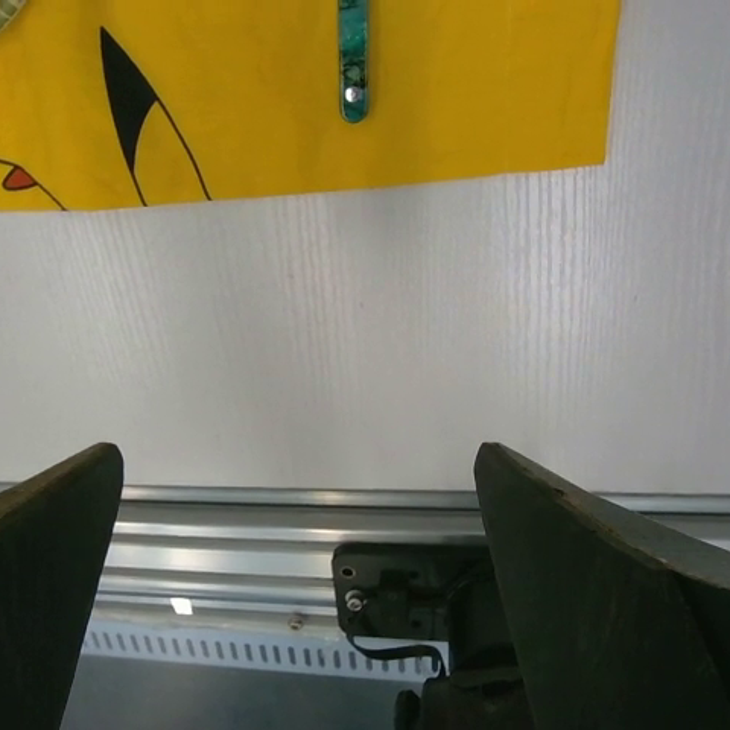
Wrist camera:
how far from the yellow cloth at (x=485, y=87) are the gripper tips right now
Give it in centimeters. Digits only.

18.9

